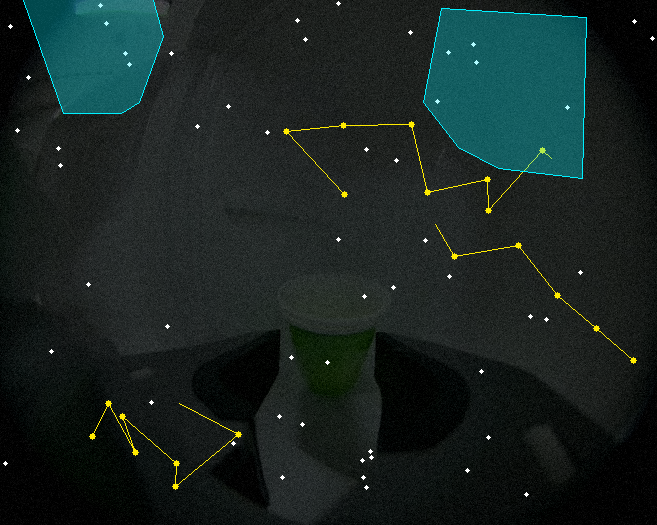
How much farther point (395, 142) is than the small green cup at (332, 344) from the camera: 2.9 inches.
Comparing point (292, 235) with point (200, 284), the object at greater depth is point (292, 235).
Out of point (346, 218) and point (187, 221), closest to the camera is point (187, 221).
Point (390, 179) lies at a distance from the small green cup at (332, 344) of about 6.8 inches.
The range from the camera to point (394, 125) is 5.6 inches.
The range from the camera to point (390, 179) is 6.2 inches.
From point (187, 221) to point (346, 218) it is 6.5 inches.
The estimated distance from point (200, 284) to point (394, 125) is 9.8 inches.
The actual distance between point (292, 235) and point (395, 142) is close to 6.3 inches.
